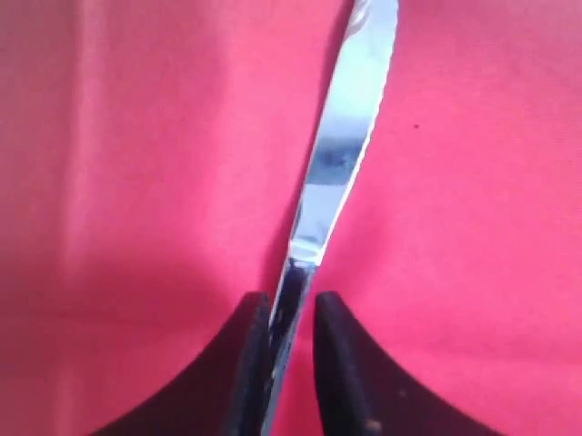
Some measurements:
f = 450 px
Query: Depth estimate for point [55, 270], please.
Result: Approximately 5.6 inches.
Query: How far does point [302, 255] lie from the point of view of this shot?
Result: Around 5.6 inches.
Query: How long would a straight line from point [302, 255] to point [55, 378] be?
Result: Looks like 3.4 inches.
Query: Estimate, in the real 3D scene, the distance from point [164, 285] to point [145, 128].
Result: They're about 2.0 inches apart.
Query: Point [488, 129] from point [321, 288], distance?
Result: I get 3.0 inches.
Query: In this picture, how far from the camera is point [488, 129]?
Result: Looks like 5.8 inches.
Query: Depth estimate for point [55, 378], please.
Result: Maybe 5.6 inches.
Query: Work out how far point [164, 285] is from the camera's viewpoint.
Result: Point [164, 285] sits about 5.7 inches away.
